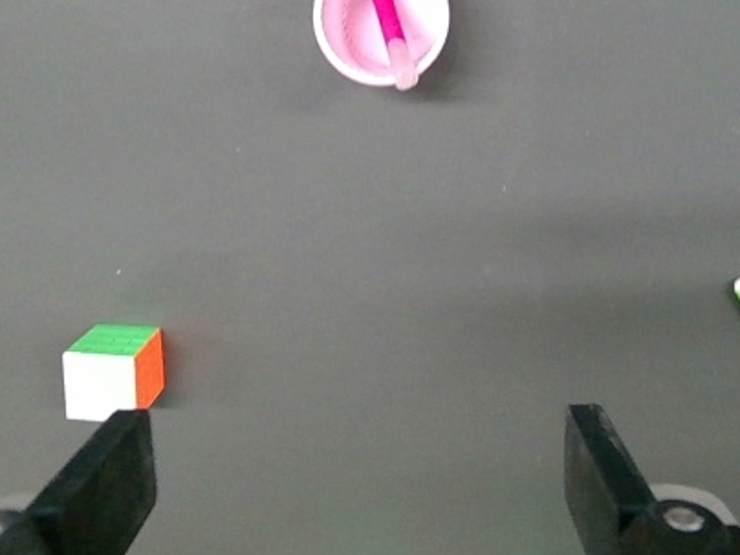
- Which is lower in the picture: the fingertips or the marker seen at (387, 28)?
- The fingertips are lower in the picture.
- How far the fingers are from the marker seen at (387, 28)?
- 36 cm from the fingertips.
